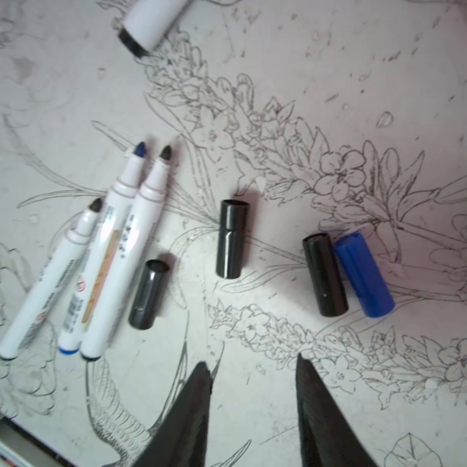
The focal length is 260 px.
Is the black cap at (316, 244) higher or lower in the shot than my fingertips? higher
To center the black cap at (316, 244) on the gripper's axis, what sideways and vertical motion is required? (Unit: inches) right by 1.1 in, then up by 1.2 in
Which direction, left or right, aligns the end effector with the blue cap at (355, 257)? right
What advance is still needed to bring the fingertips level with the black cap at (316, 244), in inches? 1.5 in
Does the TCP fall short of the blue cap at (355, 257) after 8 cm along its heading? no
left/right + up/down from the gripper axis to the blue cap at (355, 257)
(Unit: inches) right by 1.7 in, then up by 1.1 in
